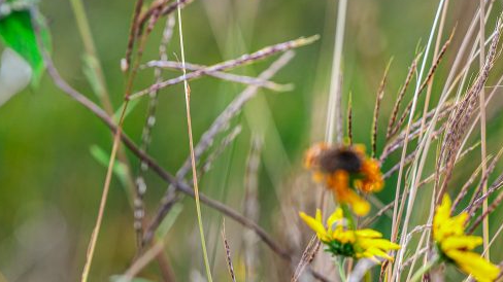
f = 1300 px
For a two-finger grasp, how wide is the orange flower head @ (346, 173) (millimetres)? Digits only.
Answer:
36
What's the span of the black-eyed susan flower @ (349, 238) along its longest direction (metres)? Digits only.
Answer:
0.049
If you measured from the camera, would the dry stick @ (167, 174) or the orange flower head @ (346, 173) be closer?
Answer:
orange flower head
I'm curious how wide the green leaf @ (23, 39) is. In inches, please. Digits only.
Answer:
1.0
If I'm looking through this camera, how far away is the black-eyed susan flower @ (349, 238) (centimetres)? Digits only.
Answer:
61.8
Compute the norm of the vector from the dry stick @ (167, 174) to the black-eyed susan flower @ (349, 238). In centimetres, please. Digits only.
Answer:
20.8
